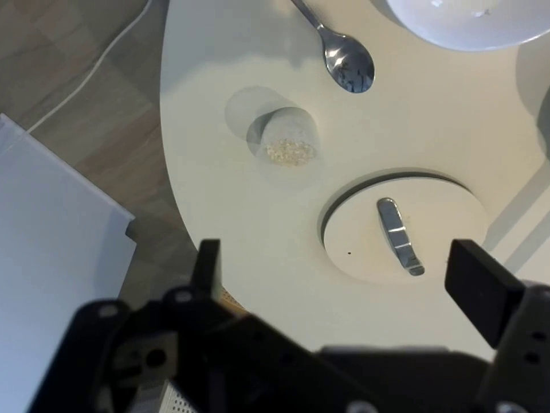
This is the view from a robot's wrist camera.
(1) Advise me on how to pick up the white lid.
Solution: Grip its metal handle and lift straight up.
(2) Verify: the point located at (290, 137) has smaller depth from the camera than the lid located at (435, 223). True or false?
Solution: True
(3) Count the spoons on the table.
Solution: There is one spoon on the table.
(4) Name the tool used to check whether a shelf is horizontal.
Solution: A spirit level.
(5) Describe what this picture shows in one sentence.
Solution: A black gripper is held over a pale rounded table with a metal spoon, a small translucent container of pale grains, a white lid with a metal handle and part of a white bowl on it.
